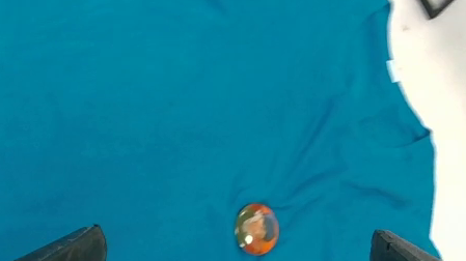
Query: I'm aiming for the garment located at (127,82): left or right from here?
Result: left
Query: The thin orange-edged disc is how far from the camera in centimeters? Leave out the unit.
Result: 38.4
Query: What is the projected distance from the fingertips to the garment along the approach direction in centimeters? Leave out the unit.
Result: 19.8
